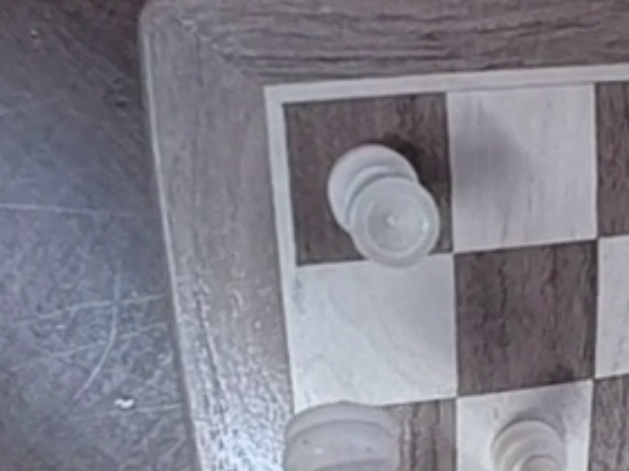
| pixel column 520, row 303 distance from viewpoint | 14.7cm |
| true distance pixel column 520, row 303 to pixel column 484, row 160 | 3.0cm |
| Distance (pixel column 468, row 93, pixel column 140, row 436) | 11.0cm |
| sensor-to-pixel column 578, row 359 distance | 15.0cm |
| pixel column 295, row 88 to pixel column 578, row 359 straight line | 7.9cm |
